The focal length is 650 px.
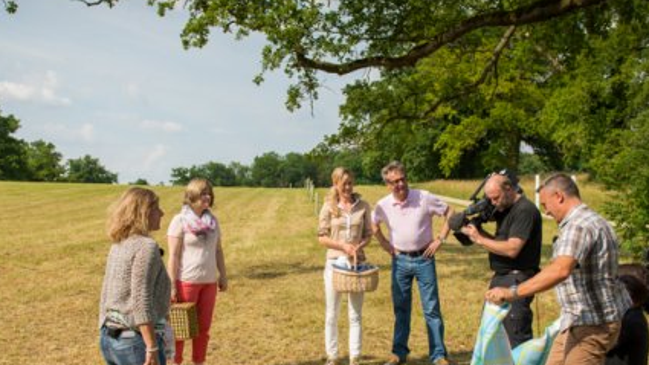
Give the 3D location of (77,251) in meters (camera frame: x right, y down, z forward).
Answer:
(-6.95, 1.94, 18.11)

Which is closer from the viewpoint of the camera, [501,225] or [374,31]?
[501,225]

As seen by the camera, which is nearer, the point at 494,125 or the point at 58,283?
the point at 58,283

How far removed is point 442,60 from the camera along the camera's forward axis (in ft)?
60.1

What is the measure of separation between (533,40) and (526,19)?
558 cm

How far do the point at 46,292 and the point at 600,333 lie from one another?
418 inches

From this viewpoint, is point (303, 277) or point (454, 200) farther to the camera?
point (454, 200)

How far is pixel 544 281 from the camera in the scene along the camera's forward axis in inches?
163

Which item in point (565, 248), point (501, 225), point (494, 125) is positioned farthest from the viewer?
point (494, 125)

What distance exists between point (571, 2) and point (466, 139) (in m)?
20.6

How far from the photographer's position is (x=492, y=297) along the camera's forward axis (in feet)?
14.6

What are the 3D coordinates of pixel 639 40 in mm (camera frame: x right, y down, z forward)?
(12052, -5408, 25544)

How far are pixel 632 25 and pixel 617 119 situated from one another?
8581 mm

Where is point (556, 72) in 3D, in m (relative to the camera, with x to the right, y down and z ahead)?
(10.18, -4.79, 29.11)

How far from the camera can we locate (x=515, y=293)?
14.5 feet

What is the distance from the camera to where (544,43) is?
18946 mm

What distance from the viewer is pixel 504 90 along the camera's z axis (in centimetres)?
2613

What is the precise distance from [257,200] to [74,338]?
31894 millimetres

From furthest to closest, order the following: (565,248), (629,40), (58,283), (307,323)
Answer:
(629,40) > (58,283) > (307,323) > (565,248)

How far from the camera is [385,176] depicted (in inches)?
288

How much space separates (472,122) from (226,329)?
84.0 ft

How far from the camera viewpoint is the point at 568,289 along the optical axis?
424 cm

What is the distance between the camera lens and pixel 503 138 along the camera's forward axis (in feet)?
145
